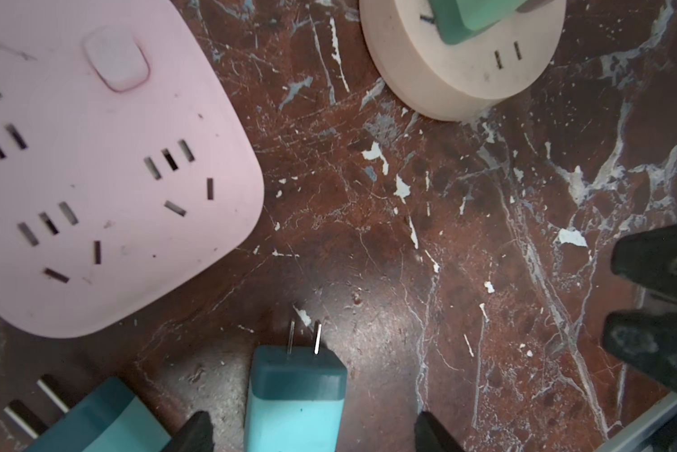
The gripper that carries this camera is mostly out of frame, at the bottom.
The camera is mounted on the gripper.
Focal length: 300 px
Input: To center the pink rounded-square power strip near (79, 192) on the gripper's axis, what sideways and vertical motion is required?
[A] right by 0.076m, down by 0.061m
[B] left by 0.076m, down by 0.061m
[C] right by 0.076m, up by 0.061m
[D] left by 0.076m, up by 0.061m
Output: [D] left by 0.076m, up by 0.061m
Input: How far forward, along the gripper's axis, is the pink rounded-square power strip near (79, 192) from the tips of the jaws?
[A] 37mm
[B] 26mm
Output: [A] 37mm
